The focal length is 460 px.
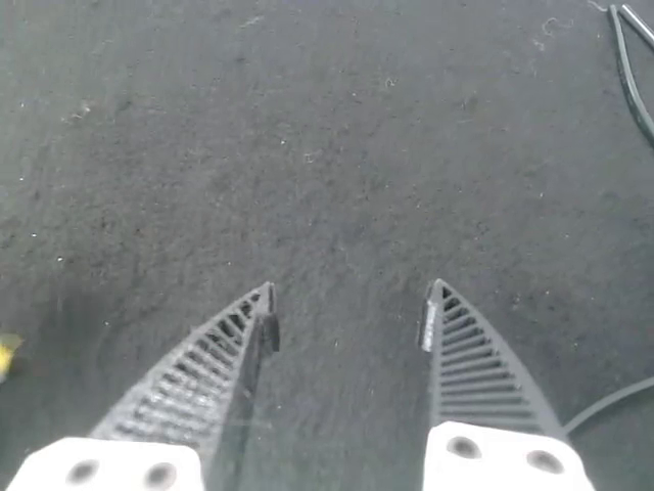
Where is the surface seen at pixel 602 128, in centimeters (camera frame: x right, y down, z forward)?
(12.7, -5.0, 21.1)

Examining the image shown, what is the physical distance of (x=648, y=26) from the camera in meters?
0.235

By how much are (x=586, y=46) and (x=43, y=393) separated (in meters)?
0.298

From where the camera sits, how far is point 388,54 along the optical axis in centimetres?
25.3

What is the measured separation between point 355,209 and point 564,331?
9.6 centimetres

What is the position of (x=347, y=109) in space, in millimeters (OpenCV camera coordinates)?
(14, -66, 239)

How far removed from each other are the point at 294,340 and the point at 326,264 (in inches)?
1.38

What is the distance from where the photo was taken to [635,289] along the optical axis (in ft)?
0.575

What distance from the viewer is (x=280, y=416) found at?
17.2 cm

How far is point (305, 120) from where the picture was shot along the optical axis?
0.240 m

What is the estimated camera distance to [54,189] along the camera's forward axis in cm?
24.1

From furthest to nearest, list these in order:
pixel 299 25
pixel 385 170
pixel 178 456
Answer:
pixel 299 25 > pixel 385 170 > pixel 178 456

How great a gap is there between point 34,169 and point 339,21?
0.189 m

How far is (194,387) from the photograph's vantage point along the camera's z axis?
0.303 ft

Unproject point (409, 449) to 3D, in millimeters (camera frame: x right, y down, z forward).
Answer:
(30, 72, 160)

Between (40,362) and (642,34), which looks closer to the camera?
(40,362)

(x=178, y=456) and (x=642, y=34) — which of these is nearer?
(x=178, y=456)

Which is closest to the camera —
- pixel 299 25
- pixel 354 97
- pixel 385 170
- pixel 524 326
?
pixel 524 326

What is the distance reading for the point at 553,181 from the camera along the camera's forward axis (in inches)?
7.95

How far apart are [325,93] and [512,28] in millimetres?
106

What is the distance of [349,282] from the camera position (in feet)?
0.633

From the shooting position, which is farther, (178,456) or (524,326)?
(524,326)

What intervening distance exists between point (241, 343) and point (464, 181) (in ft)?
0.459
